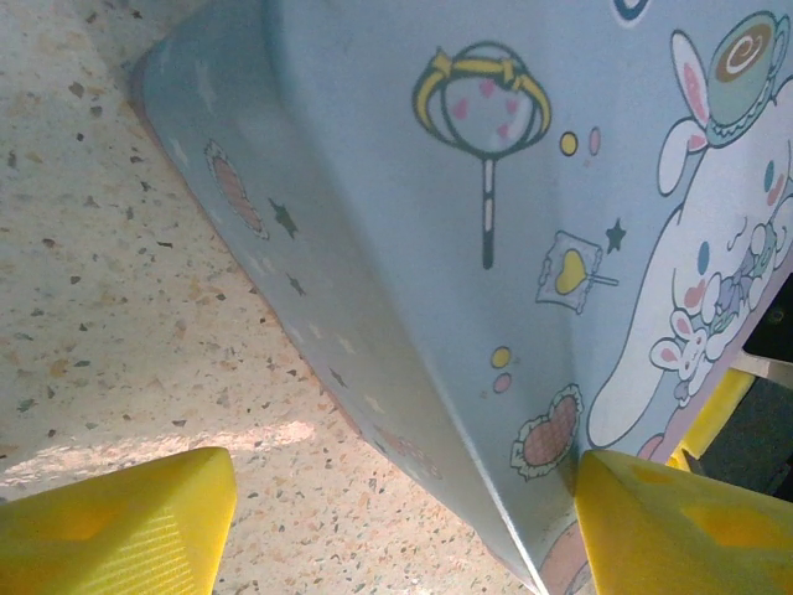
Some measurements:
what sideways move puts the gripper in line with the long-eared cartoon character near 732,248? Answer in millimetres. Around 78 mm to the right.
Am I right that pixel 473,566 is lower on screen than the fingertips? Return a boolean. True.
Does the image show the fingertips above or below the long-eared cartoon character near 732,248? The fingertips appear below the long-eared cartoon character near 732,248 in the image.
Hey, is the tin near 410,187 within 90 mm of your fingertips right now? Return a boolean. true
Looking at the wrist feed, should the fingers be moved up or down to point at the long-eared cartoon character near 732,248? Up in the wrist-cam view.
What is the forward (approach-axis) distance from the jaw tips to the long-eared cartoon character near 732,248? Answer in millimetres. About 40 mm.
